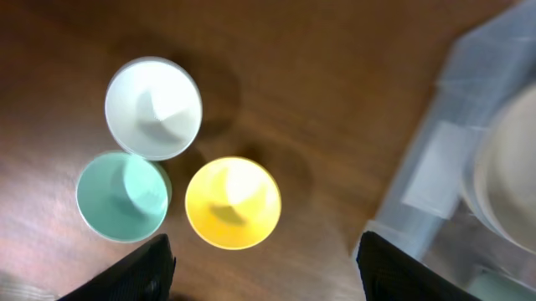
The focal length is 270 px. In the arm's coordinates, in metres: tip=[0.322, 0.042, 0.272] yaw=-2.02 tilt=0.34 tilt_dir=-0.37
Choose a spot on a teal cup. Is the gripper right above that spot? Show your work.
Teal cup: at (123, 188)
Spot straight below the gripper: (273, 152)
Error right in the picture ≈ -0.217 m
Error up in the picture ≈ -0.057 m
Picture right, in the arm's axes = (cos(yaw), sin(yaw)) = (cos(-2.02), sin(-2.02)) = (-0.434, -0.901)
Picture up, in the arm's axes = (-sin(yaw), cos(yaw)) = (0.901, -0.434)
Move = error right × picture right + error up × picture up = -0.217 × (-0.434, -0.901) + (-0.057) × (0.901, -0.434) = (0.043, 0.220) m
Goal = tip + move = (0.322, 0.042) + (0.043, 0.220) = (0.365, 0.262) m
Distance to move = √(0.043² + 0.220²) = 0.224 m
Lined up (within 0.02 m)? 0.224 ≥ 0.02, so no
